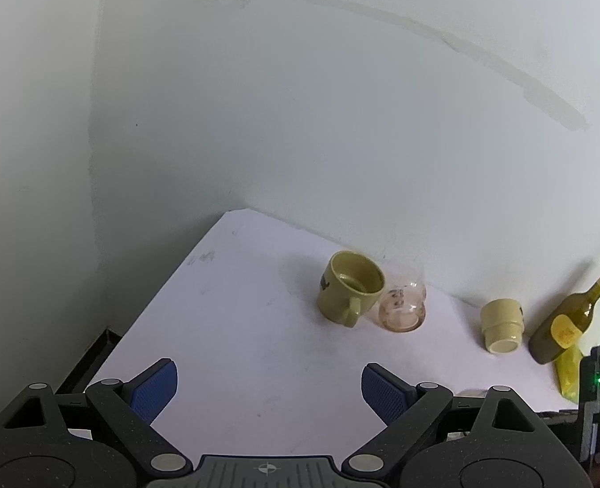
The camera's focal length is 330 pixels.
[request] The point at (x=142, y=295) vs the point at (x=130, y=434): is the first one farther from the camera?
[reply] Yes.
[request] How far is the point at (x=223, y=265) away from the table at (x=234, y=328) (mm)? Number only.
[reply] 118
[request] whats closer to the camera the table at (x=234, y=328) or the point at (x=216, y=174)
[reply] table at (x=234, y=328)
[request] Please estimate how far the point at (x=316, y=334) lies from the point at (x=142, y=295). In mm, please. Number only.
[reply] 635
[request] Which sits closer to the camera, the point at (x=219, y=474) or the point at (x=223, y=265), in this frame?
[reply] point at (x=219, y=474)
[request] how far apart the point at (x=216, y=174) and the point at (x=219, y=474)
In mm, please. Number only.
[reply] 615
[request] For this image, is the point at (x=316, y=334) less than 1000 mm away from the camera?
[reply] Yes.
